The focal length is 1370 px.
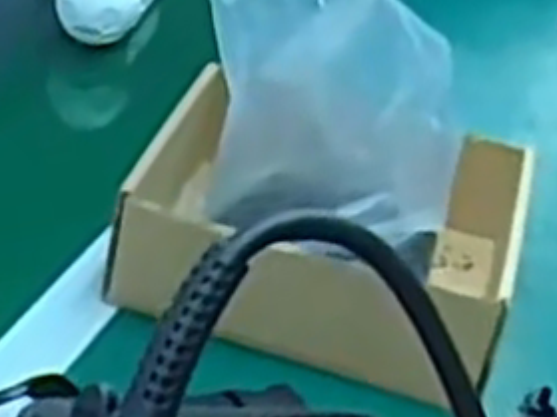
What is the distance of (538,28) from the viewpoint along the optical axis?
1.286 meters

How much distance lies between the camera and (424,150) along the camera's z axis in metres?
0.692

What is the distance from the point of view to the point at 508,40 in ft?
4.065

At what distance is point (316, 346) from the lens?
0.718m

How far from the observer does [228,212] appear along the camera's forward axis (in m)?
0.787

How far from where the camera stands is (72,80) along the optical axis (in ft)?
3.568

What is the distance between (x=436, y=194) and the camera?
2.315 feet

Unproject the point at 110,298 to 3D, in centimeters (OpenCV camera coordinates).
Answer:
(-8.9, 4.8, 72.5)

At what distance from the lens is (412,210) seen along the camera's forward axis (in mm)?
715

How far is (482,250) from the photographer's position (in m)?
0.841
